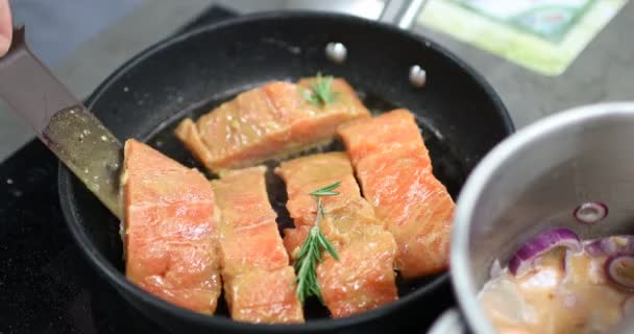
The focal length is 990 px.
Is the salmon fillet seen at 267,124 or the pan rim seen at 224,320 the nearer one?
The closer one is the pan rim.
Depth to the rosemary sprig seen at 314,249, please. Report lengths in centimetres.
Around 60.6 cm.
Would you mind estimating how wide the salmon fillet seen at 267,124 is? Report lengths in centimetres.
Something like 5.1 cm.
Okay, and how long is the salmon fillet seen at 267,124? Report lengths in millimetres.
I'd put the salmon fillet seen at 267,124 at 129 mm.
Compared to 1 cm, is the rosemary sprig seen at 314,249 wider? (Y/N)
Y
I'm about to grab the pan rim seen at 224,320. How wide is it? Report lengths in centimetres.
24.5 cm wide.
